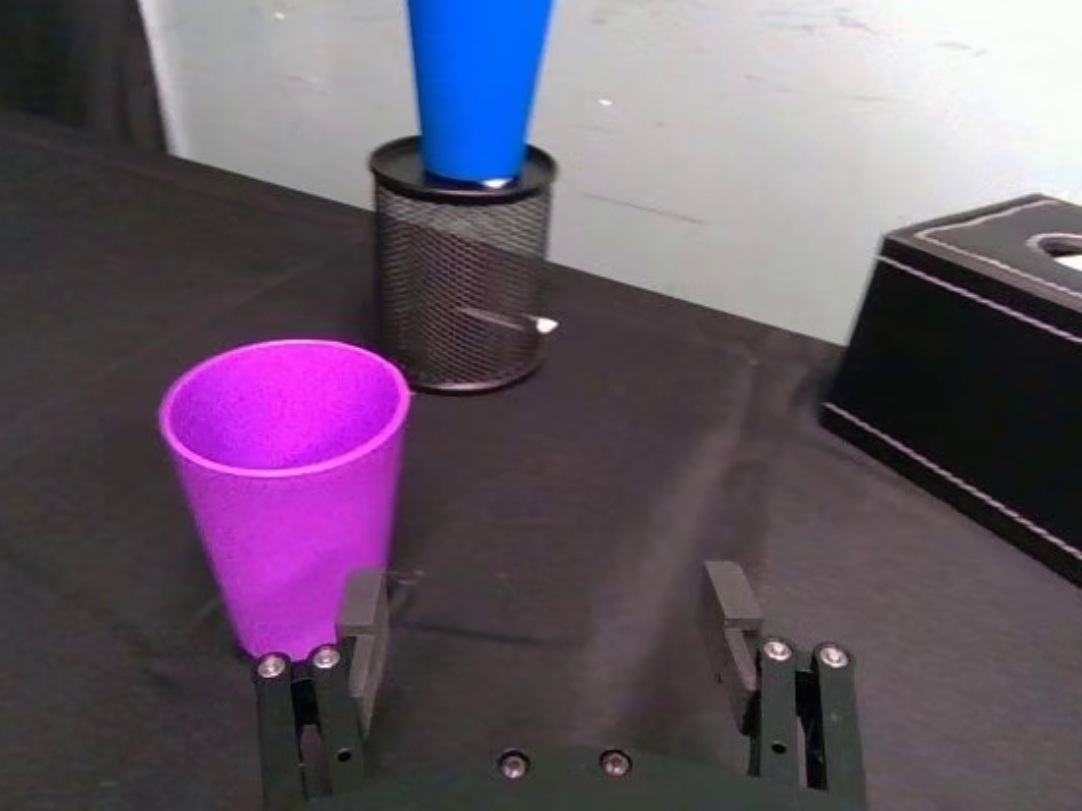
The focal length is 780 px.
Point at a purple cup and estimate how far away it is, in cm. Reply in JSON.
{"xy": [281, 432], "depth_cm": 23.4}
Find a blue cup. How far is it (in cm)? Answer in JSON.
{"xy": [478, 14], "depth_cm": 28.8}
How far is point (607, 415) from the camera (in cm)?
35.2
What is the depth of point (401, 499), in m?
0.29
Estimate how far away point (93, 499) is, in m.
0.28
